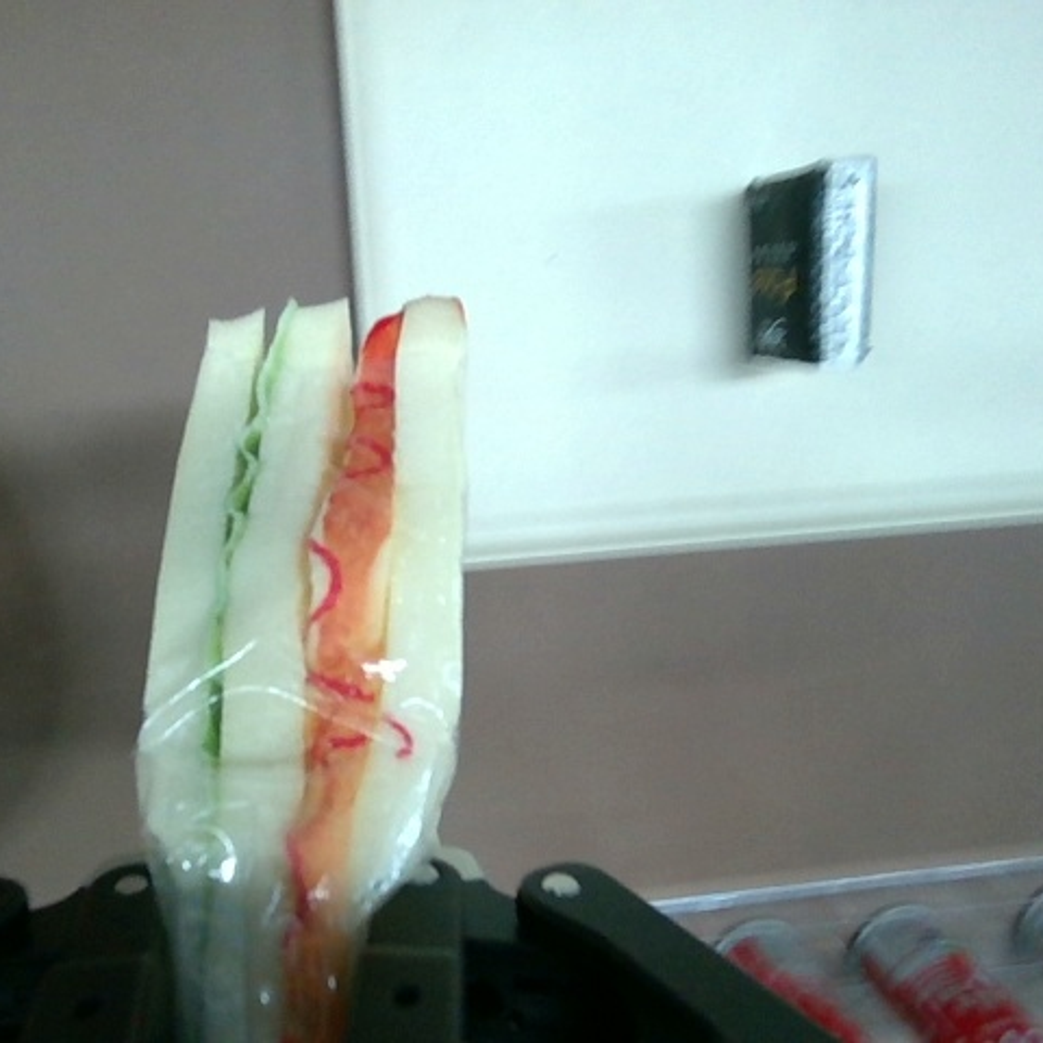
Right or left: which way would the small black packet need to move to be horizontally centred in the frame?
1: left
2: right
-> 1
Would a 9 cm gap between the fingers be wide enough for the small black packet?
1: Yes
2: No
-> 1
